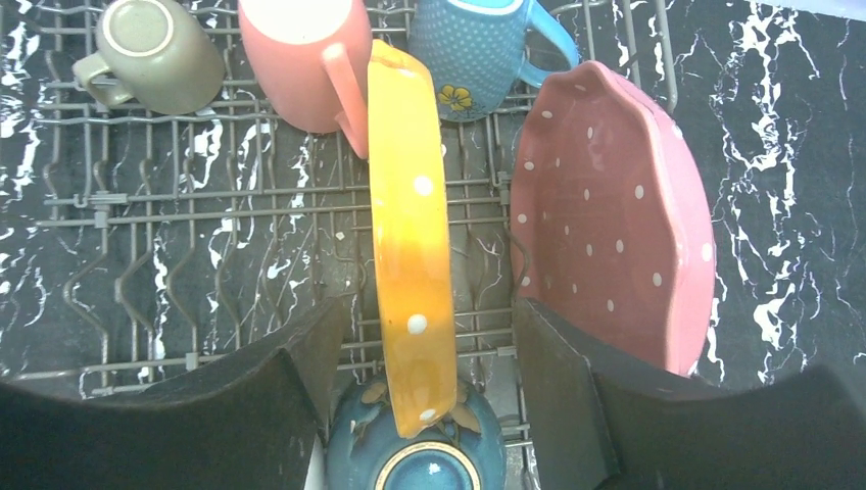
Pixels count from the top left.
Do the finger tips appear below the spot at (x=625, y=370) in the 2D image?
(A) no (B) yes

(A)

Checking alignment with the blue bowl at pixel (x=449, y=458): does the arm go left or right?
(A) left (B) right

(B)

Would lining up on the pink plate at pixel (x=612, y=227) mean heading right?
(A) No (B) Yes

(B)

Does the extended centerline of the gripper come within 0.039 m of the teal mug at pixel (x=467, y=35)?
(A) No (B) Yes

(B)

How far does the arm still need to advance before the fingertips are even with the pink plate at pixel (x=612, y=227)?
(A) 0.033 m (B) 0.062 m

(B)

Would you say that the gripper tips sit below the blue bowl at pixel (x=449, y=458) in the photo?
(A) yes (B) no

(B)

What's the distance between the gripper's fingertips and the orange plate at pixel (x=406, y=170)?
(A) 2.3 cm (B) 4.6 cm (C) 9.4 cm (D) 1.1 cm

(B)

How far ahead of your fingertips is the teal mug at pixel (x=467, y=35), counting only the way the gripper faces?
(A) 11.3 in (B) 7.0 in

(B)

